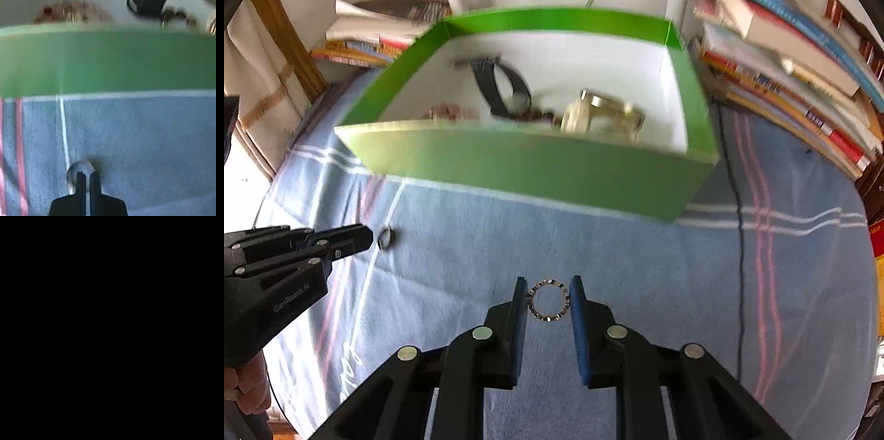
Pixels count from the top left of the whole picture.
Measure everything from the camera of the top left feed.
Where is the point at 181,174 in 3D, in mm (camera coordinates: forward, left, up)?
(160, -53, -47)

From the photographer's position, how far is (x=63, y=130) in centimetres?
16.1

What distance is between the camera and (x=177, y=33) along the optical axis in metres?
0.115

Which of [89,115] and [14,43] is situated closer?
[14,43]

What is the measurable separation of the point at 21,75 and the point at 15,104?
35 millimetres

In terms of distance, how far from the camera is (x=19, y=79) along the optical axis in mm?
141

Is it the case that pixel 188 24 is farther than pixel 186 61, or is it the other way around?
pixel 188 24

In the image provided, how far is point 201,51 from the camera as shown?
0.438 feet

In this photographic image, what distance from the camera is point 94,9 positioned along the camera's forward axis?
20.6cm

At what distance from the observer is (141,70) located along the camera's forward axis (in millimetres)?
150

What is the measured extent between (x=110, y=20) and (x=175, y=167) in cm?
13.6

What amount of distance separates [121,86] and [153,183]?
7.1 centimetres

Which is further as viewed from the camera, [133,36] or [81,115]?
[81,115]

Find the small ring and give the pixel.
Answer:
(80,167)

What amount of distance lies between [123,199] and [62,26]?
0.365 feet

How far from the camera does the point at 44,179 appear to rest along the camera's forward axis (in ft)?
0.477

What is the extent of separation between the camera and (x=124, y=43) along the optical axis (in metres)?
0.121

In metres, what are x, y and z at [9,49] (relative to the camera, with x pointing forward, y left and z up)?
(0.111, 0.049, 0.030)
